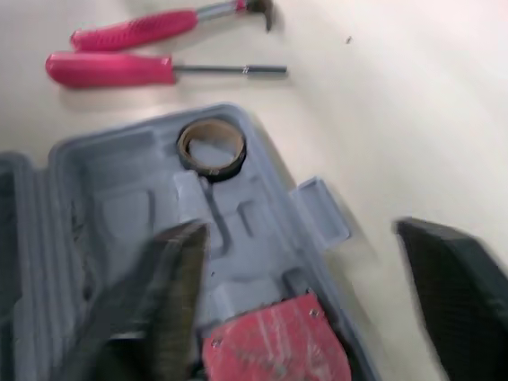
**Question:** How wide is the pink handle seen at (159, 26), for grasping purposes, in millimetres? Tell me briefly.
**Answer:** The physical width of the pink handle seen at (159, 26) comes out to 19 mm.

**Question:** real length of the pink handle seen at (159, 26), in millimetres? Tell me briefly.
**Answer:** In real life, the pink handle seen at (159, 26) is about 96 mm long.

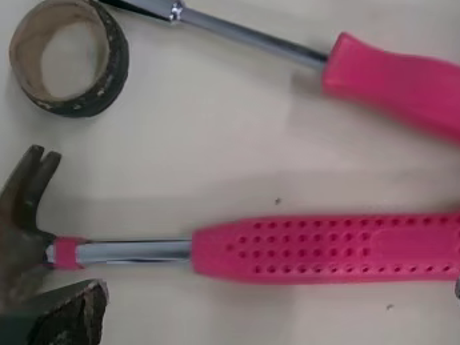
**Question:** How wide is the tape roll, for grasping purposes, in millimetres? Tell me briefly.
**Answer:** The physical width of the tape roll comes out to 42 mm.

